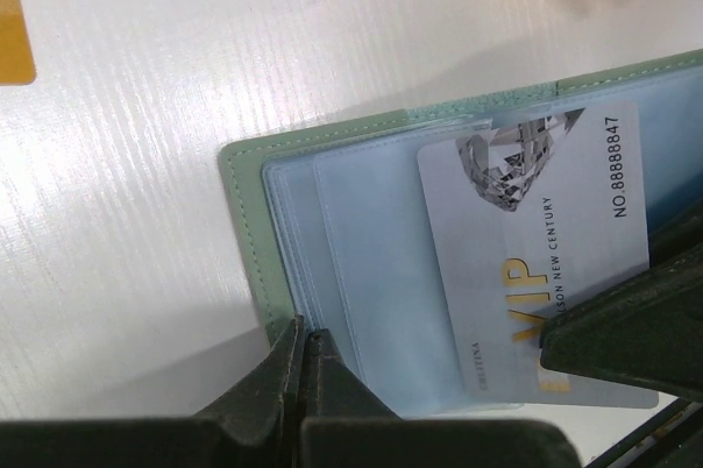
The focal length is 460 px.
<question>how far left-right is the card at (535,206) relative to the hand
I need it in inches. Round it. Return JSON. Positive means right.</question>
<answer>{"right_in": 2}</answer>
